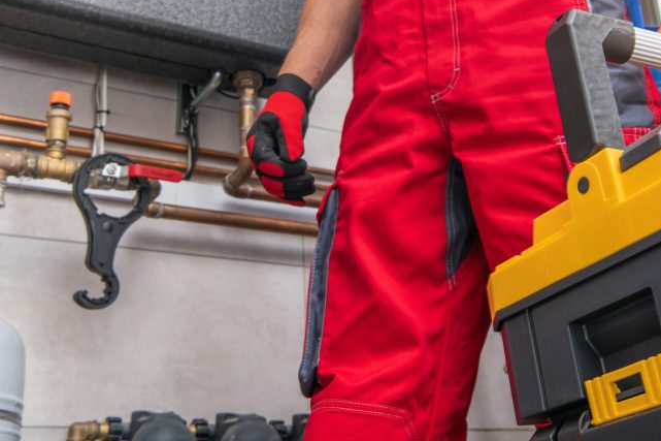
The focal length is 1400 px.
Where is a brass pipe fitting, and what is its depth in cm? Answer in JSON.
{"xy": [244, 125], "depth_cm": 234.4}
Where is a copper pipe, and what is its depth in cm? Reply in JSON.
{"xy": [231, 219], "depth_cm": 233.3}
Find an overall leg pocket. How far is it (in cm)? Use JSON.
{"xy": [319, 291], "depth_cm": 176.7}
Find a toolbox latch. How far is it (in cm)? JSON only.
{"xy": [631, 389], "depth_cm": 119.1}
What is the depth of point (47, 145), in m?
2.163
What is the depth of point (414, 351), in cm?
166.1
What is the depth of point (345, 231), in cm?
175.5
